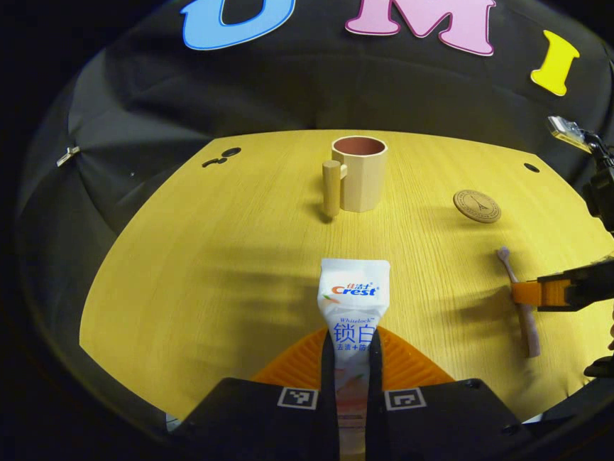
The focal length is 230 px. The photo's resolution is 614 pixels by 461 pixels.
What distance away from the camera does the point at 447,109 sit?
423 mm

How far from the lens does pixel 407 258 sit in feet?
0.872

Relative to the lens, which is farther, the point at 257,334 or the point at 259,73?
the point at 259,73

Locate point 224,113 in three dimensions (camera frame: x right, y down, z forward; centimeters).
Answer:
(-25.6, -37.3, 54.5)

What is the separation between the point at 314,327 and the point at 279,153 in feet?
1.431

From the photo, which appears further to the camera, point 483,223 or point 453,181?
point 453,181

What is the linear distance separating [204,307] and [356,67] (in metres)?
0.590

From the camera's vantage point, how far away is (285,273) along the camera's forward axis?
273mm

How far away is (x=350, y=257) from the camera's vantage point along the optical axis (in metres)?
0.279

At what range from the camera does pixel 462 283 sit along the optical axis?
223 millimetres

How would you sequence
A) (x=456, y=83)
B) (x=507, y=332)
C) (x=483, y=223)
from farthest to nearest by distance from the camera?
(x=456, y=83) → (x=483, y=223) → (x=507, y=332)

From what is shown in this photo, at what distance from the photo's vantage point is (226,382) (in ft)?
0.229

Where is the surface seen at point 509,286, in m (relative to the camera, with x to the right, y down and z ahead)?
(0.260, 0.086, 0.202)

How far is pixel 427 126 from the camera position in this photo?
49.6cm

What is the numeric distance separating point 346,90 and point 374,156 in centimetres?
33.7

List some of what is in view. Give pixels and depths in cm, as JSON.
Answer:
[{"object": "white toothpaste tube", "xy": [353, 297], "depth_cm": 13.2}, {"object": "round cork coaster", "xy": [477, 206], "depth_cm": 31.3}, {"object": "beige cup", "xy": [359, 175], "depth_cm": 28.7}]

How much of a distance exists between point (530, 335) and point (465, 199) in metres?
0.284

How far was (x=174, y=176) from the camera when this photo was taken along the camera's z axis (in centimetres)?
51.0
